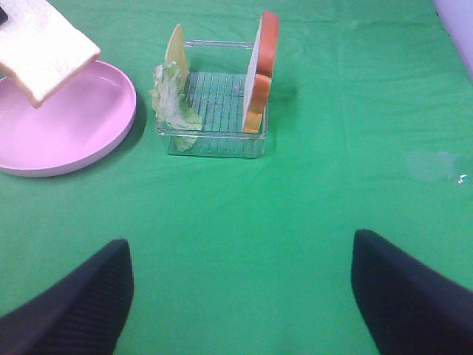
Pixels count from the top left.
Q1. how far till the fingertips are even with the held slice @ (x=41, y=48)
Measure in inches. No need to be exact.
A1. 12

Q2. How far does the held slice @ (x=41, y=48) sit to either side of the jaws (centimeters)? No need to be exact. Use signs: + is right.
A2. -20

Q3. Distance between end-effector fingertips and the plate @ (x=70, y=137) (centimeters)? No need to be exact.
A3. 41

